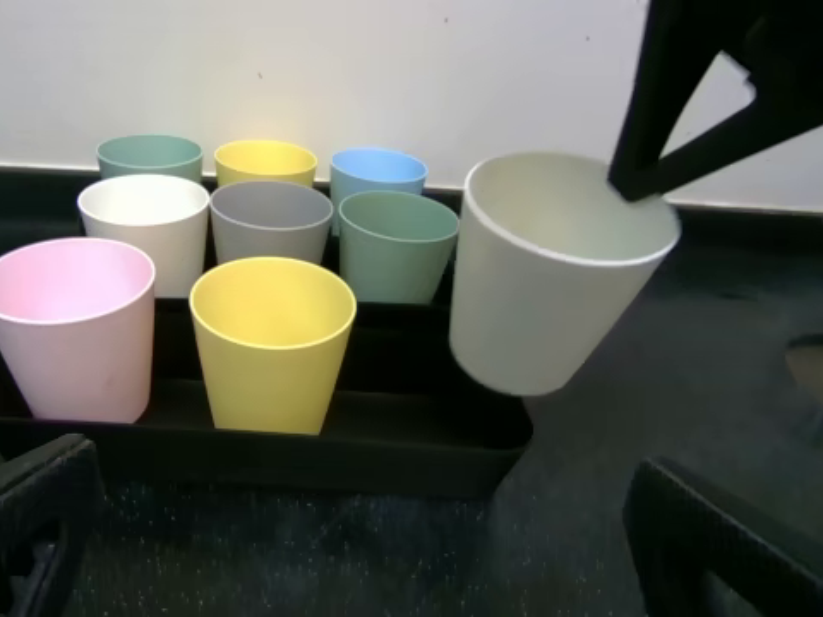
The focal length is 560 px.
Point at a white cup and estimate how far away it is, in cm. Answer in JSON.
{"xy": [530, 220], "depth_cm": 23.7}
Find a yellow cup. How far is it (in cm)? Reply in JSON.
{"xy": [271, 305], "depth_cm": 30.7}
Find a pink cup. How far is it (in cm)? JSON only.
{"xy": [62, 293], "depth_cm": 29.9}
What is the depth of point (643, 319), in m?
0.472
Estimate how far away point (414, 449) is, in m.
0.264
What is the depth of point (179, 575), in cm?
23.8
